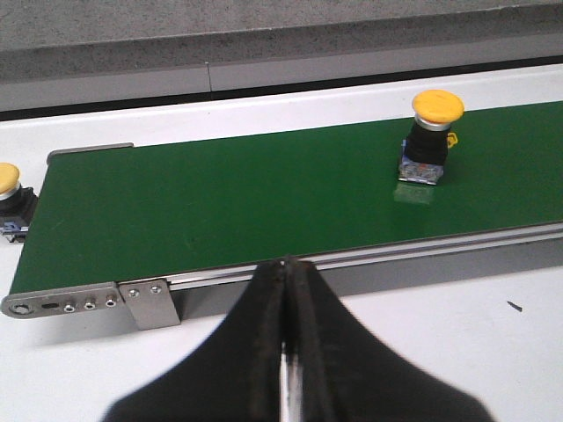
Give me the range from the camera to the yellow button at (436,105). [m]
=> 0.340 meters
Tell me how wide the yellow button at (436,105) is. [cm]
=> 3.8 centimeters
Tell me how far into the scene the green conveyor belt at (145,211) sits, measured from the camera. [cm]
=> 35.6 centimeters
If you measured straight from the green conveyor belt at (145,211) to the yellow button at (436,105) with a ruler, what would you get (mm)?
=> 249 millimeters
